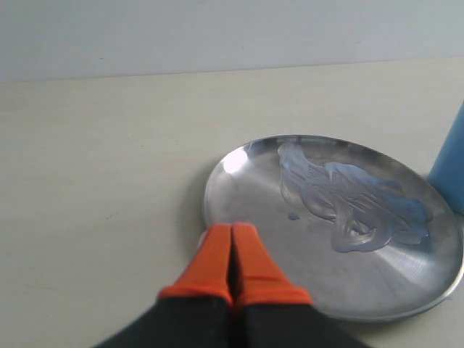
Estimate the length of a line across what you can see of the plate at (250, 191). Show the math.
Actual span ≈ 25.3 cm
Edge pixels: (241, 146), (444, 298)
Apparent span = √((444 - 241)² + (298 - 146)²) = 254 px
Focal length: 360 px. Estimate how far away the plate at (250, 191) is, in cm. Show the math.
Depth = focal length × actual span / apparent span = 360 × 25.3 / 254 = 35.9 cm
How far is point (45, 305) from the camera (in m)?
0.279
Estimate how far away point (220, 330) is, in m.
0.063
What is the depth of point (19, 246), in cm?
32.3
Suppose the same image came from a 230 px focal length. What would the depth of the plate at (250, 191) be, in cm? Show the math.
Depth = focal length × actual span / apparent span = 230 × 25.3 / 254 = 22.9 cm
